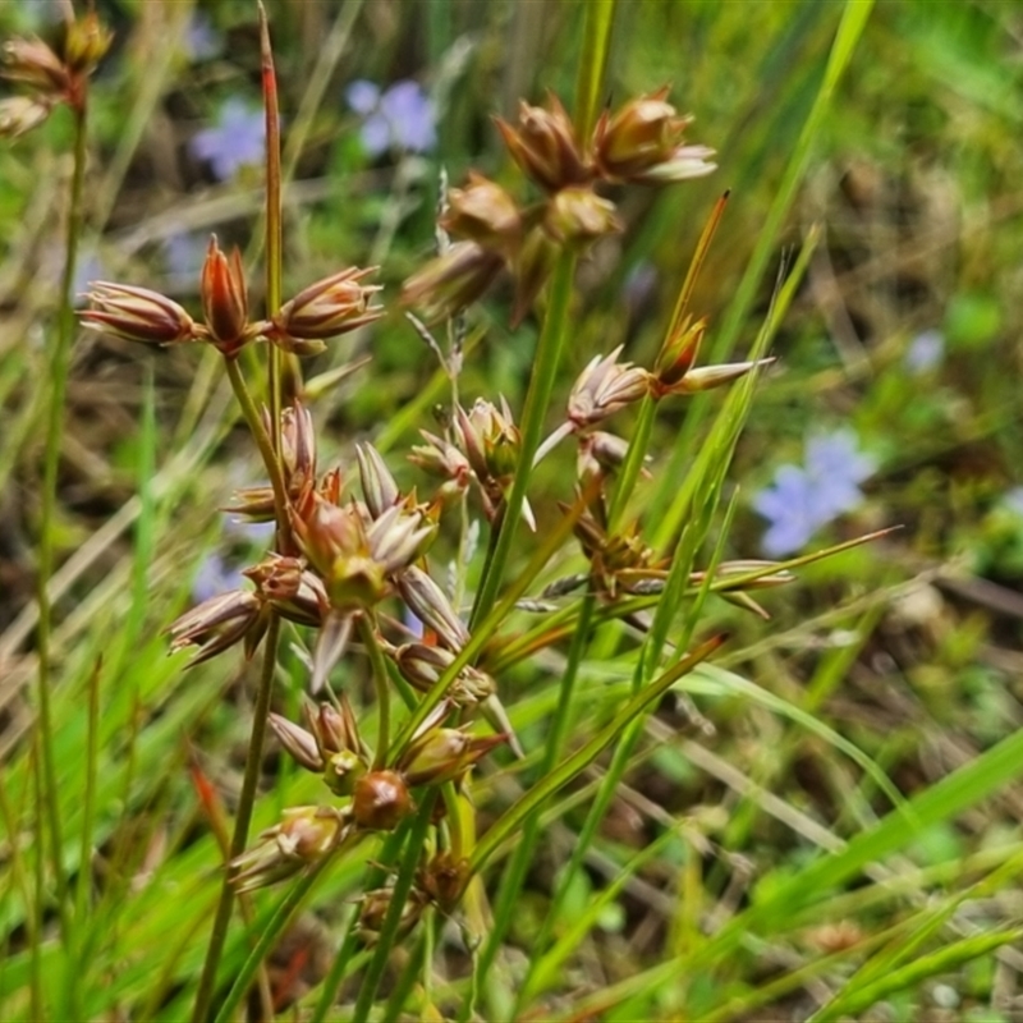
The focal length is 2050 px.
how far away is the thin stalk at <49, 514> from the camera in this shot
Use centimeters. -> 11 cm
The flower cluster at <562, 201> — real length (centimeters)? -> 1 cm
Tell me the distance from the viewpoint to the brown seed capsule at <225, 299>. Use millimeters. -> 83 mm
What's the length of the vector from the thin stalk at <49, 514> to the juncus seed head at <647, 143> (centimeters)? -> 5 cm
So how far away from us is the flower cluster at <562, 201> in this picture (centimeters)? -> 7 cm
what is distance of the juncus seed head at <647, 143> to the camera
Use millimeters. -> 72 mm
